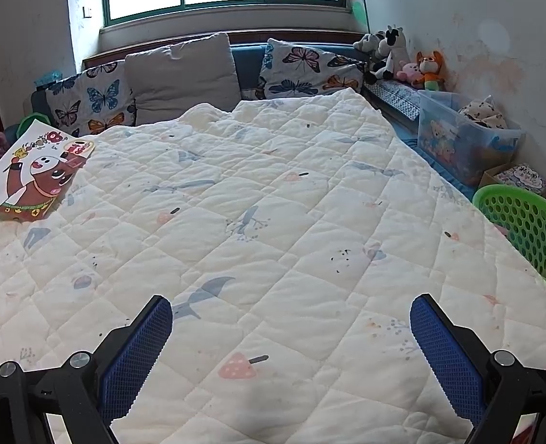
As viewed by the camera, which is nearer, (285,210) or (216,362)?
(216,362)

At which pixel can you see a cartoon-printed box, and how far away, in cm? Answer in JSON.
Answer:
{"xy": [37, 176], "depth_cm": 40.7}

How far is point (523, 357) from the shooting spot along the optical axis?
17.4 cm

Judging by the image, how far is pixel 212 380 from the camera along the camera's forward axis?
195 mm

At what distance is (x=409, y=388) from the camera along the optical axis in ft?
0.584

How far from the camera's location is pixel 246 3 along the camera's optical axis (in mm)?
1948

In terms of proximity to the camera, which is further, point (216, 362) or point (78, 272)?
point (78, 272)

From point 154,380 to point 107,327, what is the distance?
7.2cm

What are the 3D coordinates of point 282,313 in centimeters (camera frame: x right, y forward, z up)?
(0.7, 24.2, -7.7)

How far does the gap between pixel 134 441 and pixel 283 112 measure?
59.4cm

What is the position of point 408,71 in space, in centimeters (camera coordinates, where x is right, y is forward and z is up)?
(72.0, 133.0, 81.4)

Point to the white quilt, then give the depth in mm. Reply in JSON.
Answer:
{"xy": [252, 234], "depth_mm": 318}

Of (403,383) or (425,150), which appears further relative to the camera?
(425,150)

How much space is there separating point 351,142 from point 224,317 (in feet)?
1.254

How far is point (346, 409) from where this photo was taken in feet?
0.567

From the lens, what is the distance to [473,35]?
0.923m

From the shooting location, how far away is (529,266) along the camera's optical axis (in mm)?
255

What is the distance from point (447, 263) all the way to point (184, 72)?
153.7 cm

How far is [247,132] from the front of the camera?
1.748 feet
